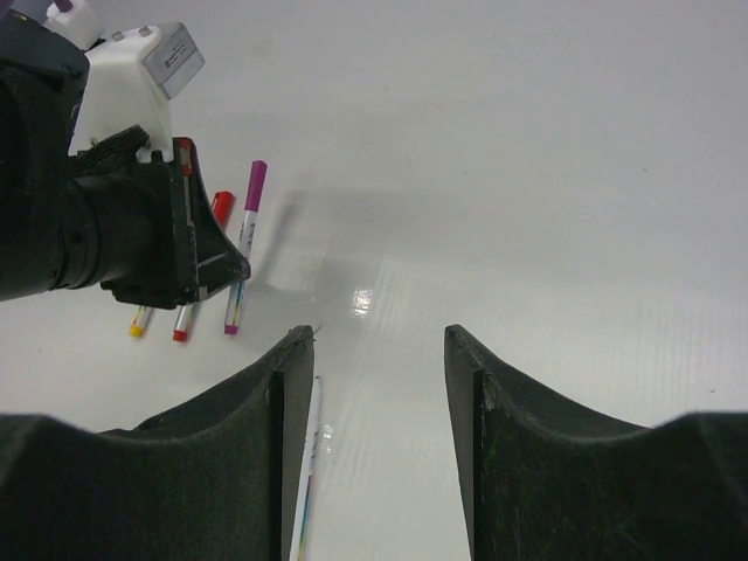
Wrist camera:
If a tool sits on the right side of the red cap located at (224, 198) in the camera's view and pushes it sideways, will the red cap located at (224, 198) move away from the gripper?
Yes.

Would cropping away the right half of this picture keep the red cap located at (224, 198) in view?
Yes.

